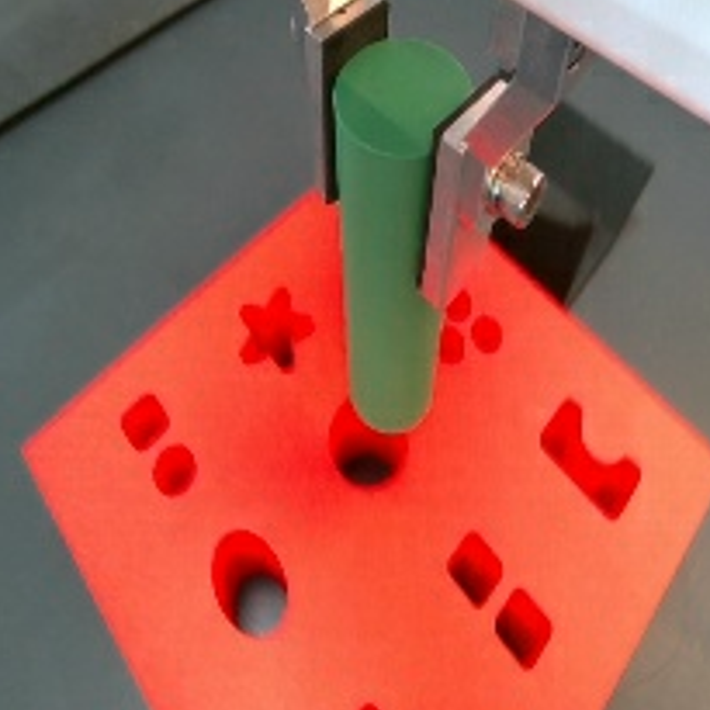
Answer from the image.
How much farther the surface at 355,507 is than the surface at 420,150 from the camera: 122 mm.
The distance between the camera and the surface at 147,192 comes out to 378 mm.
Relative to the camera, the surface at 334,140 sits at a depth of 134 mm.
The estimated distance from the surface at 147,192 to the surface at 334,140 is 285 mm.
